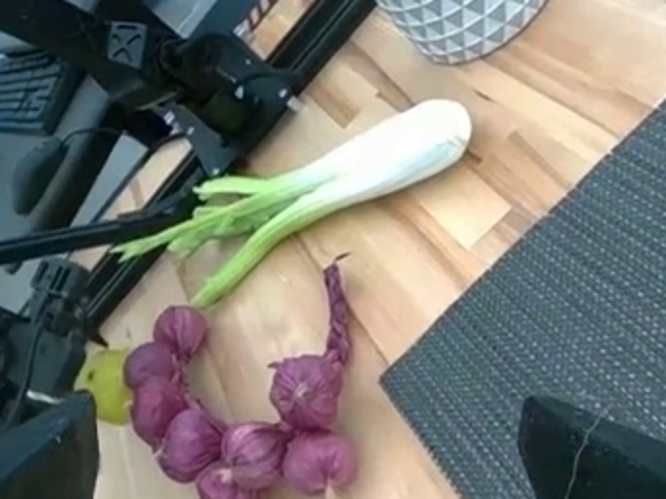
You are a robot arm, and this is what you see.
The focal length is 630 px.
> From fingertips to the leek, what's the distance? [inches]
around 15.4 inches
